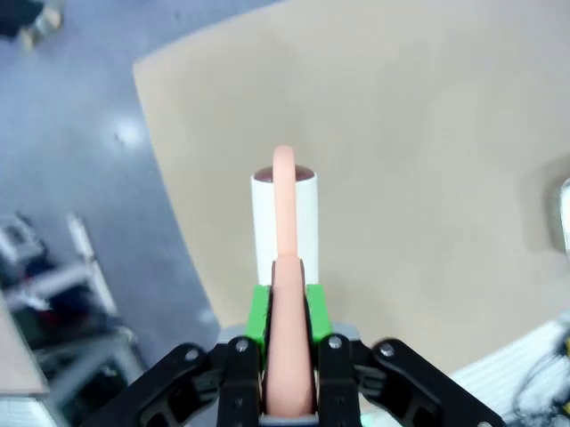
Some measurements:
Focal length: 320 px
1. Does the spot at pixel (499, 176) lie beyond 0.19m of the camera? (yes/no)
yes
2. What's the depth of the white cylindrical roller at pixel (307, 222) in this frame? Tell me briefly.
Approximately 0.190m.
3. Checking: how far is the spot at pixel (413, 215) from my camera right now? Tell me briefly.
0.399m, roughly.
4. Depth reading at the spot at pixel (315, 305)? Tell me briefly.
That's 0.130m.
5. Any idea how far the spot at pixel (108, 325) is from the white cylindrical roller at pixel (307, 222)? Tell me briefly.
That's roughly 1.513m.
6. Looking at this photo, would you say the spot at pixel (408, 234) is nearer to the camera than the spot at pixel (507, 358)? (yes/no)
yes
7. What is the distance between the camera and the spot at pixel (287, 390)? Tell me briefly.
I'd say 0.099m.
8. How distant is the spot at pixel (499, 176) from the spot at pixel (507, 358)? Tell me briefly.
I get 0.400m.
